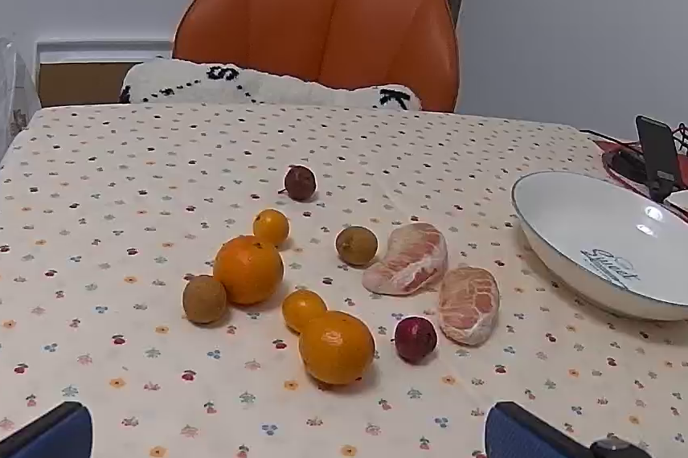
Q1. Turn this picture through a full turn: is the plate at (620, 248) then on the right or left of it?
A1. right

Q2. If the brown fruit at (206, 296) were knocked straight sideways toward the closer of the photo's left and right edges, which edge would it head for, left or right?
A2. left

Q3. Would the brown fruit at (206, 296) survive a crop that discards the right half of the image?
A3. yes

